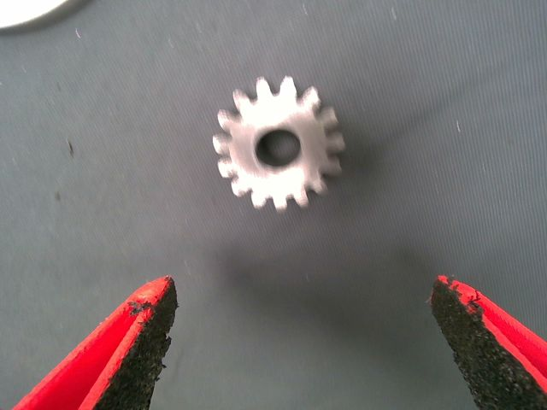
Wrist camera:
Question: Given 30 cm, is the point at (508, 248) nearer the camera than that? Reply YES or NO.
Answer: YES

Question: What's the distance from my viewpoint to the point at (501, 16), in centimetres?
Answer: Around 11.1 cm.

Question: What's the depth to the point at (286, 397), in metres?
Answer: 0.182 m, roughly.

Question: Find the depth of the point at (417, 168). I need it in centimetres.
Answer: I'd estimate 13.1 cm.

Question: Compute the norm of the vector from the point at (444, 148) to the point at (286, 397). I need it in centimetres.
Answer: 15.1 cm

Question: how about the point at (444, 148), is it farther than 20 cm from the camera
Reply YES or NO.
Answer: NO

